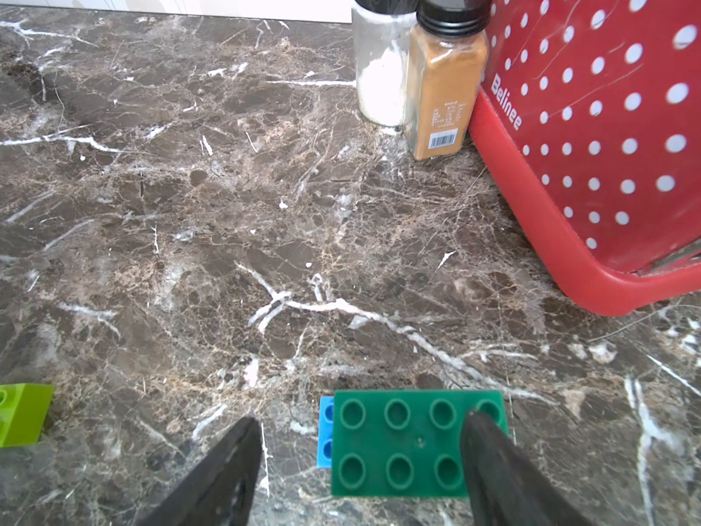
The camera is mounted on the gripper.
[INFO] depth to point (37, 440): 7.6 inches
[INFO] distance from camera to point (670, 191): 4.6 inches
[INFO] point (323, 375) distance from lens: 7.5 inches
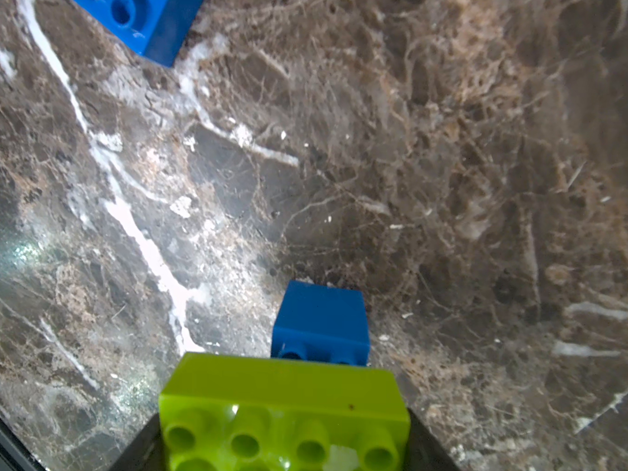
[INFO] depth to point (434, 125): 4.7 inches
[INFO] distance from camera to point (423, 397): 5.7 inches
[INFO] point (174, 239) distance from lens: 5.3 inches
